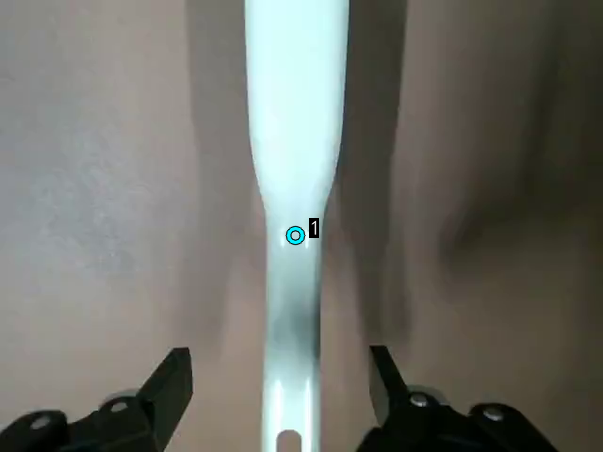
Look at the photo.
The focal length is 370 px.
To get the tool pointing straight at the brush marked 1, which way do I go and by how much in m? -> Right 0.005 metres and up 0.051 metres.
